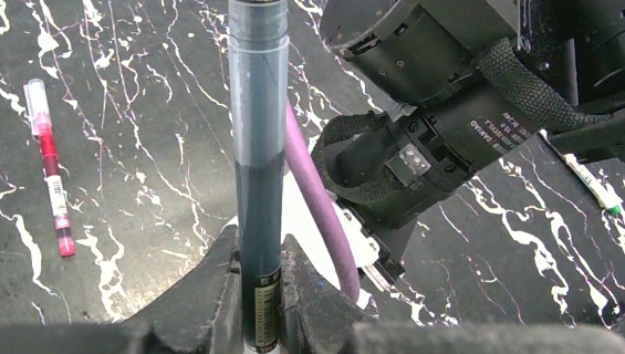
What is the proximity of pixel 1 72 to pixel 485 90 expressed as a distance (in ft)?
1.153

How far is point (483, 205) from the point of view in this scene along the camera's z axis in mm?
456

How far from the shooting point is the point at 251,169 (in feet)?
0.291

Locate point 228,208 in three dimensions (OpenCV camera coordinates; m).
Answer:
(-0.067, 0.025, 0.374)

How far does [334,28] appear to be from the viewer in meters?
0.210

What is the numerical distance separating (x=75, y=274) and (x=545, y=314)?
386 mm

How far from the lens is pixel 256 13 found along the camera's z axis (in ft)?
0.235

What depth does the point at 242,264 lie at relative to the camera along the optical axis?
0.351 feet

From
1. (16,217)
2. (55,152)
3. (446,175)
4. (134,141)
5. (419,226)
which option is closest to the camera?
(446,175)

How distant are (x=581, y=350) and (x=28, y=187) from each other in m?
0.371

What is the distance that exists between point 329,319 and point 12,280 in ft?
1.004

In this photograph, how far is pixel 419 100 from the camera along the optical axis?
222mm

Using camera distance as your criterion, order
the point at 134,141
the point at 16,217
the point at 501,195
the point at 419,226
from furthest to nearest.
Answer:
the point at 501,195 > the point at 419,226 > the point at 134,141 > the point at 16,217

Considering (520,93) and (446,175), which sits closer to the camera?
(520,93)

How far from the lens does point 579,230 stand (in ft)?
1.577

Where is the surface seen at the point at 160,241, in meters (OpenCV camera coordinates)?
(-0.113, 0.048, 0.347)

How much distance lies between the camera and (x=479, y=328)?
0.035 metres

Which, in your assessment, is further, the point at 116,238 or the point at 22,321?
the point at 116,238

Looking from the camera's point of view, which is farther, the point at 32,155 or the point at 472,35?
the point at 32,155

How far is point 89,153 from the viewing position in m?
0.355

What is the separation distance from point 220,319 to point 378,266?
18.4 cm

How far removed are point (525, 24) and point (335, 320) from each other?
0.167 m

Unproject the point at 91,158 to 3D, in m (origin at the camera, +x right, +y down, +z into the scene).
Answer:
(-0.170, -0.014, 0.353)
